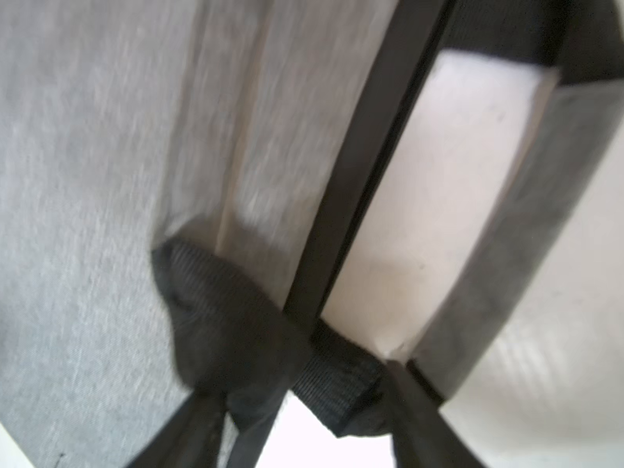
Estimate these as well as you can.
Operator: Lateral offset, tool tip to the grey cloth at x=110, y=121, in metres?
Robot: Left: 0.070 metres
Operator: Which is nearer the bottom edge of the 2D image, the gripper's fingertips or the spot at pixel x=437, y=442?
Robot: The spot at pixel x=437, y=442
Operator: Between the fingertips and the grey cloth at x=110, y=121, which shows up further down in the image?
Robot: The fingertips
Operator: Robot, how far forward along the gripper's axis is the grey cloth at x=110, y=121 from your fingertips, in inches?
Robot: Approx. 1.6 inches
